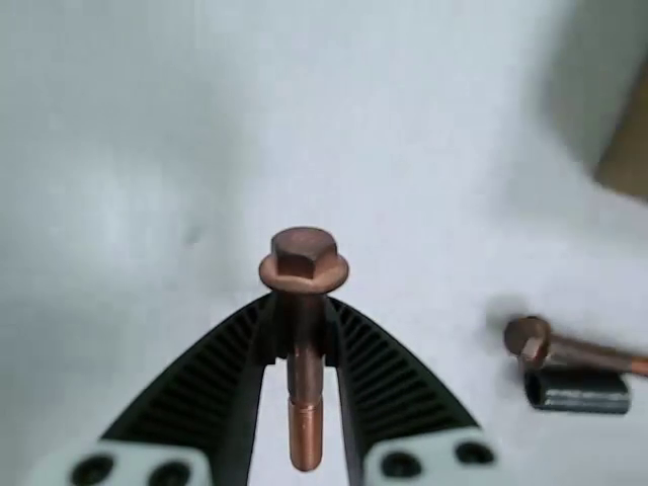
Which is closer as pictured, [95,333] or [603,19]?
[603,19]

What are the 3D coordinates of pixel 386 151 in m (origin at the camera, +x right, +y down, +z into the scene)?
(0.021, -0.031, 0.157)

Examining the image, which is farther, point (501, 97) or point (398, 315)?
point (398, 315)

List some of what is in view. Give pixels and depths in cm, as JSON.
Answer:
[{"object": "gripped bolt", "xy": [305, 257], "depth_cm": 10.6}]

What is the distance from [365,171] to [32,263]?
128mm

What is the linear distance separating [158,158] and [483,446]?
13.3cm

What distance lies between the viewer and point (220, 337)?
109mm

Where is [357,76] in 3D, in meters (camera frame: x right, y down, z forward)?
(0.011, -0.054, 0.150)

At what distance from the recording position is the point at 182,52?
0.484ft

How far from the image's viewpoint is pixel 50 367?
0.617 ft

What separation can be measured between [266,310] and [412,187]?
0.236ft

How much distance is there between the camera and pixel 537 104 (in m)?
0.152

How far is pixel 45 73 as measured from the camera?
15.0 centimetres

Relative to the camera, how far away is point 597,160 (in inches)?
6.15

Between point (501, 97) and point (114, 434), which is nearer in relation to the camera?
point (114, 434)

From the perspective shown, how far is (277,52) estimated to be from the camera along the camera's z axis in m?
0.147

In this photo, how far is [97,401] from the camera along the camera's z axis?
0.636 ft

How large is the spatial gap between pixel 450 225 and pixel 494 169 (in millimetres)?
24
